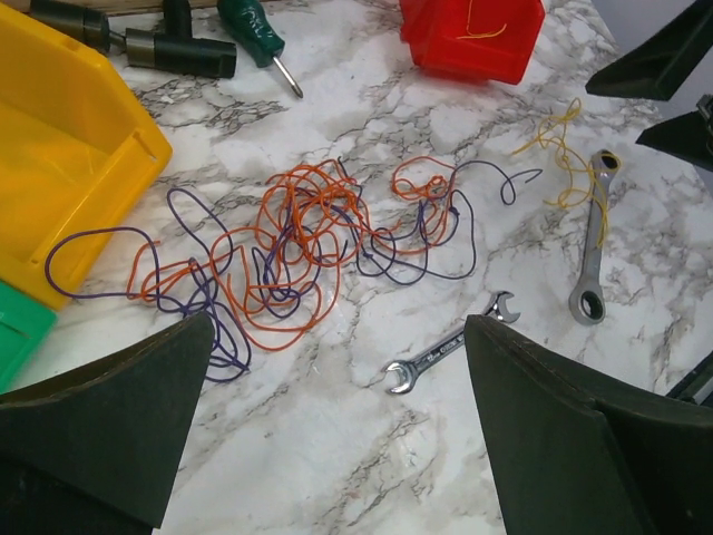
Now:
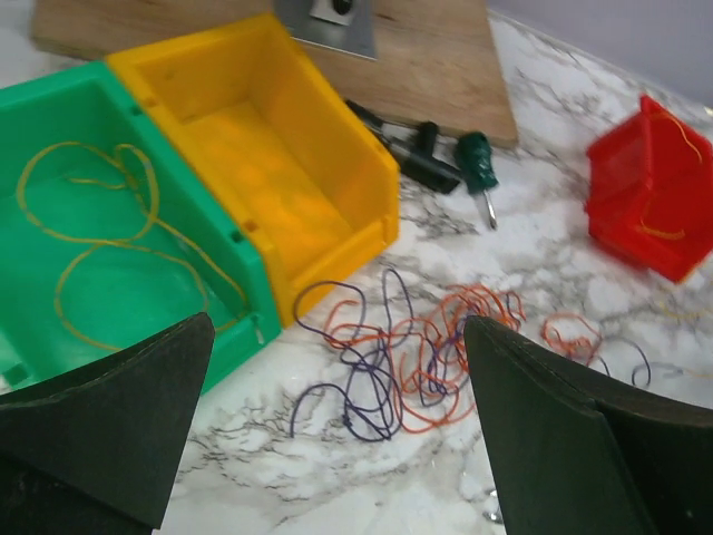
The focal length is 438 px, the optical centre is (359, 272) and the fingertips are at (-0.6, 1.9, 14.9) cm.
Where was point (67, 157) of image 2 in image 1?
out of view
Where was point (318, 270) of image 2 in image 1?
[64, 226]
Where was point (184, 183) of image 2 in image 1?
out of view
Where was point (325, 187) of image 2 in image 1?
[58, 122]
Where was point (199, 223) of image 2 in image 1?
out of view
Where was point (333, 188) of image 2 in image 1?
[67, 120]
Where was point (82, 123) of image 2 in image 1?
out of view
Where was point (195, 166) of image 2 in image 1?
out of view
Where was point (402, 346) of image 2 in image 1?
[228, 267]
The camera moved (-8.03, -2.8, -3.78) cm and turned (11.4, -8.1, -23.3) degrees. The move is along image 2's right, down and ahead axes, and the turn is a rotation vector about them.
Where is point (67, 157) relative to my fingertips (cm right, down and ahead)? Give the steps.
In image 1: out of view, so can't triangulate
Depth ≈ 26.8 cm
Right of the camera ≈ -18.1 cm
Down from the camera ≈ -7.1 cm
Offset = (right, down, depth) − fingertips = (-18.1, -7.1, 26.8) − (-0.6, 1.9, 14.9) = (-17.5, -9.0, 11.9) cm
If I closed now, would that point be between the fingertips? no
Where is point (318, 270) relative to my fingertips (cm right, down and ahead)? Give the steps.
In image 1: (64, 226)
Lens distortion: small
With the camera's turn undone = (64, 226) rotated by (-11.4, 8.1, 23.3) degrees = (172, 221)
Parallax in x = 172 − 318 = -146 px
Pixels from centre = 172 − 359 = -187 px
Depth = (focal length × move right − pixels from centre × move ahead) ÷ parallax = (438 × (-8.03) − (-187) × (-3.78)) ÷ (-146) = (-3517.14 − 706.86) ÷ (-146) = -4224 ÷ (-146) = 28.9 cm
Right of the camera = (x − centre x) × depth ÷ focal length = (318 − 359) × 28.9 ÷ 438 = -2.7 cm
Down from the camera = (y − centre y) × depth ÷ focal length = (270 − 272) × 28.9 ÷ 438 = -0.1 cm
Offset = (right, down, depth) − fingertips = (-2.7, -0.1, 28.9) − (-0.6, 1.9, 14.9) = (-2.1, -2.0, 14.0) cm
If I closed now, would that point be between the fingertips? no
